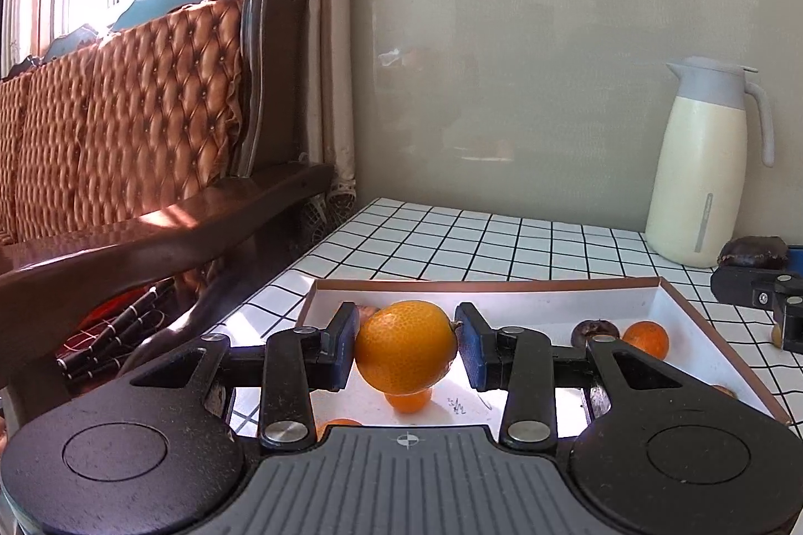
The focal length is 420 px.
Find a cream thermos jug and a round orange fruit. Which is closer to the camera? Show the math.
Cream thermos jug: at (702, 166), depth: about 41.6 cm
Round orange fruit: at (407, 346), depth: about 12.3 cm
Depths: 12.3 < 41.6
Answer: round orange fruit
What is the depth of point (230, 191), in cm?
49.3
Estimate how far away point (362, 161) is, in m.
0.724
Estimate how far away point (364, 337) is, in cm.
12.8
